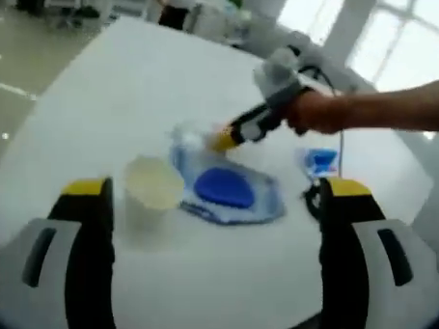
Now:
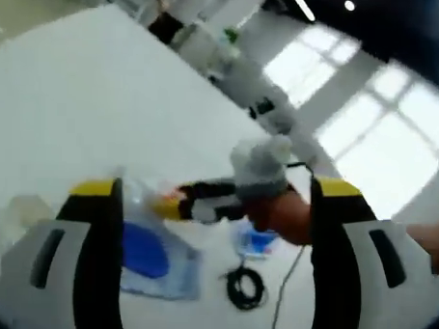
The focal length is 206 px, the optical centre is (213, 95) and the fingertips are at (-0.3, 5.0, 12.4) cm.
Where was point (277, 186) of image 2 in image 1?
[294, 88]
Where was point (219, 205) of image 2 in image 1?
[259, 119]
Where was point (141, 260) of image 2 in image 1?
[230, 194]
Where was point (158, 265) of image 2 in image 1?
[245, 195]
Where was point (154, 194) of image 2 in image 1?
[211, 135]
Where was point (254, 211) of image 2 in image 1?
[288, 116]
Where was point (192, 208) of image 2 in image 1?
[241, 130]
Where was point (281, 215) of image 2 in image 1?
[307, 111]
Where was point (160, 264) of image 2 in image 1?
[246, 194]
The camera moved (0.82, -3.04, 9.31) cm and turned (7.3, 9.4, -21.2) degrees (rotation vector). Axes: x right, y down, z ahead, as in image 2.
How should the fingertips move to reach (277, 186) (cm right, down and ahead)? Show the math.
In image 1: (294, 88)
Lens distortion: too large to triangulate
Depth by eye: about 22.2 cm
Right of the camera: about 7.7 cm
Down from the camera: about 11.1 cm
Offset = (right, down, depth) - fingertips = (7.7, 11.1, 22.2) - (-0.3, 5.0, 12.4) = (8.0, 6.1, 9.8) cm
Between the fingers? no
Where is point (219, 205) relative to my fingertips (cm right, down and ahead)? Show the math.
In image 1: (259, 119)
Lens distortion: too large to triangulate
Depth by eye: about 23.2 cm
Right of the camera: about 0.8 cm
Down from the camera: about 13.8 cm
Offset = (right, down, depth) - fingertips = (0.8, 13.8, 23.2) - (-0.3, 5.0, 12.4) = (1.1, 8.8, 10.8) cm
Between the fingers? no
